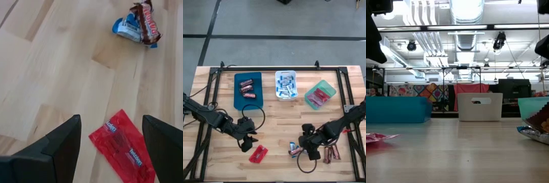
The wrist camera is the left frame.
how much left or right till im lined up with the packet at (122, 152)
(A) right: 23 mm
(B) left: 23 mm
A
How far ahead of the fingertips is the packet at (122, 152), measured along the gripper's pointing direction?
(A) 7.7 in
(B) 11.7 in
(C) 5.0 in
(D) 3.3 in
D
